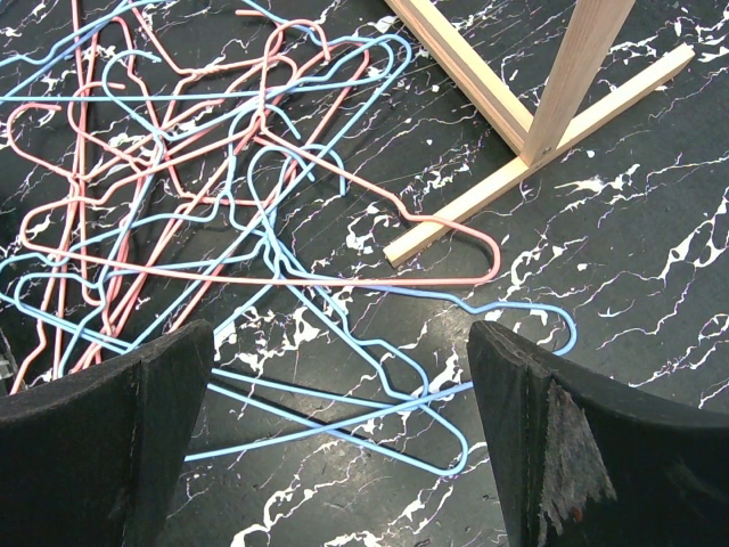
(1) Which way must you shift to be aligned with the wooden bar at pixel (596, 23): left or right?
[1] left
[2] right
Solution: [2] right
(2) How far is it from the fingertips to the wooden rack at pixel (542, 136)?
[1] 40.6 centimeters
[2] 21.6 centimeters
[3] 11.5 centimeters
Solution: [2] 21.6 centimeters
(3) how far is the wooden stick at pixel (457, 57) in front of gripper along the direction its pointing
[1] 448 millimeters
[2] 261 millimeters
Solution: [2] 261 millimeters
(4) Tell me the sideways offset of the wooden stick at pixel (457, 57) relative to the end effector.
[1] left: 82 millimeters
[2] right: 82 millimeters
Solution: [2] right: 82 millimeters
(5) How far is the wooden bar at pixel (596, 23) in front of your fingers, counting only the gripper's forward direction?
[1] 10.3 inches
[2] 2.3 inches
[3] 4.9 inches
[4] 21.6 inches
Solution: [3] 4.9 inches
